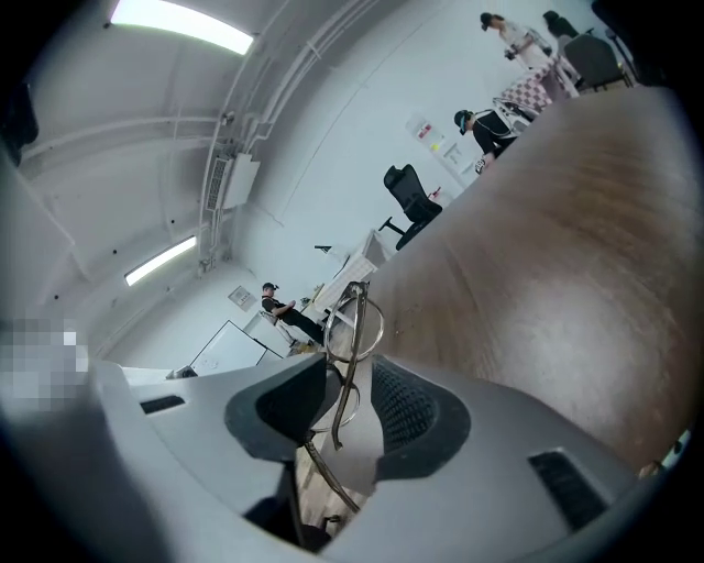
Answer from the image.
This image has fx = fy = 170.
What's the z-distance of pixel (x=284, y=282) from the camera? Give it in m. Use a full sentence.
Looking through the camera, pixel (x=284, y=282) is about 3.73 m away.

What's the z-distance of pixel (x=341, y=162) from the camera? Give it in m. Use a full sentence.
Looking through the camera, pixel (x=341, y=162) is about 2.11 m away.

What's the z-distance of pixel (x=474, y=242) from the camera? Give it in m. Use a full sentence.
Looking through the camera, pixel (x=474, y=242) is about 0.35 m away.

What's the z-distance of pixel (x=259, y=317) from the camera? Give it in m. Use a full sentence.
Looking through the camera, pixel (x=259, y=317) is about 3.44 m away.

